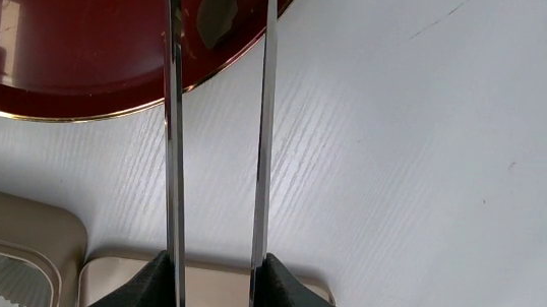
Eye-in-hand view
> Going 20 cm along the direction the fingers point: short of the red plate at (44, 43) still?
Nope.
> left or right to line up w/ the red plate?
Left, that's it.
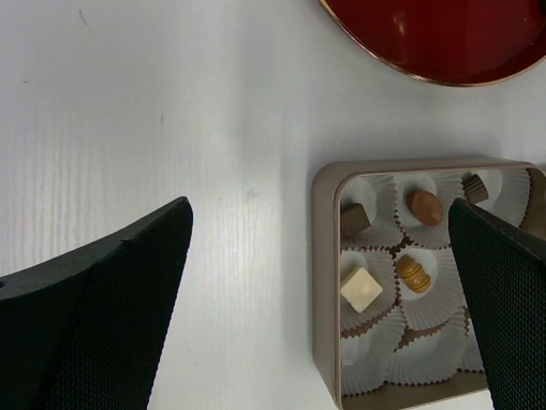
> Going 10 cm along the direction the fingers point: short of the red plate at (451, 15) still?
Yep.
> left or right to line up w/ the red plate?
Right, that's it.
